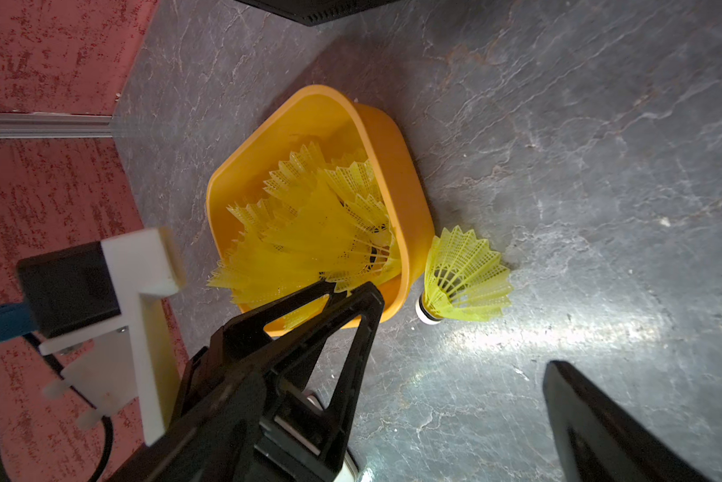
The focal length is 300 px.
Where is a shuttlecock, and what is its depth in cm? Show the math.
Pixel: (467, 285)
Opposite edges: (425, 270), (511, 290)
Span in the image = sqrt((511 - 425)^2 + (290 - 270)^2) = 88 px
Physical span: about 6.6 cm
Distance from the camera = focal length * physical span / span in the image = 300 * 6.6 / 88 = 22.5 cm
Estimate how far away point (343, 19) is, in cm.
25.5
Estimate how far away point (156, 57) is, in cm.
46.2
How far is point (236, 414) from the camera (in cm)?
7.8
